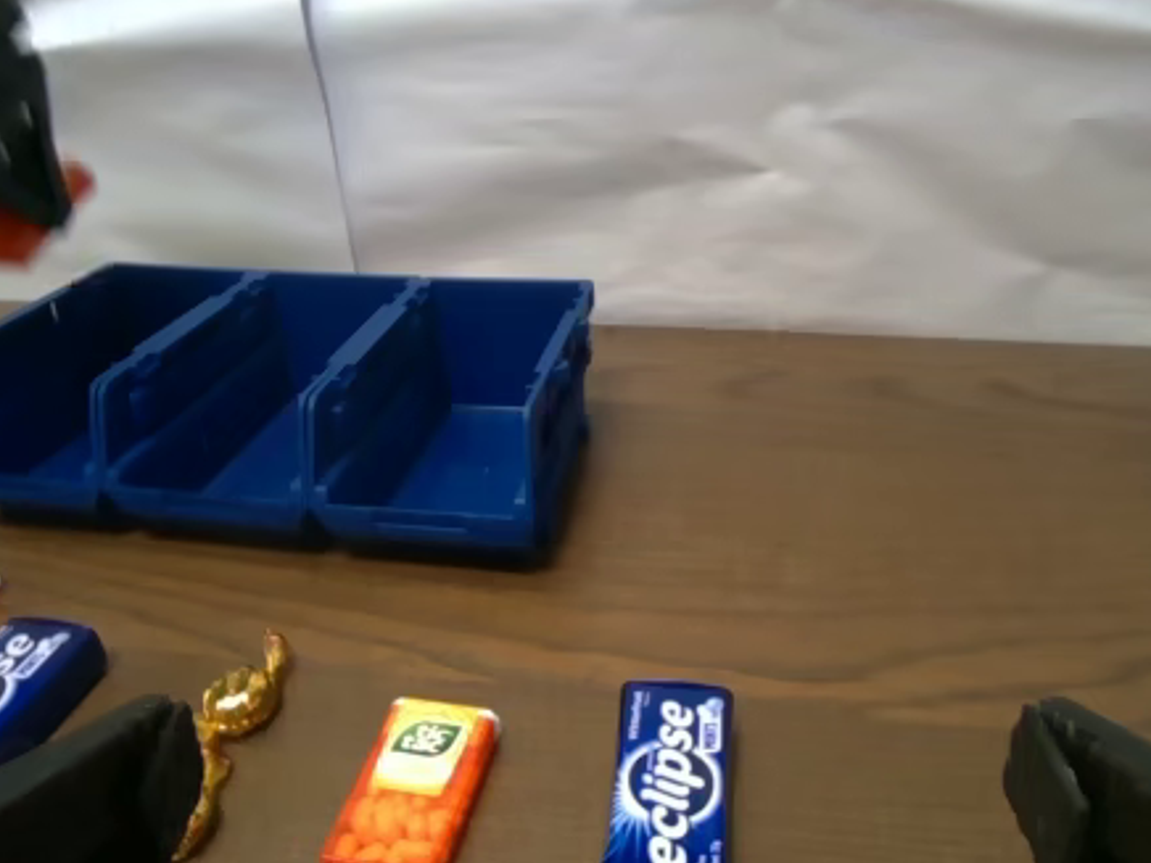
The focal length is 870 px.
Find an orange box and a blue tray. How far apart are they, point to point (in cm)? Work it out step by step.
Orange box: pixel (399, 824), depth ≈ 26.3 cm
Blue tray: pixel (207, 399), depth ≈ 44.3 cm
Difference in the image plane ≈ 19.9 cm
Depth difference = 44.3 − 26.3 = 18.0 cm
Straight-line distance = √(difference in the image plane² + depth difference²) = √(19.9² + 18.0²) = 26.8 cm
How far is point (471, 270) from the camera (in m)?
0.62
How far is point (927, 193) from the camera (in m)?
0.56
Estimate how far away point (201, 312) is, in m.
0.44
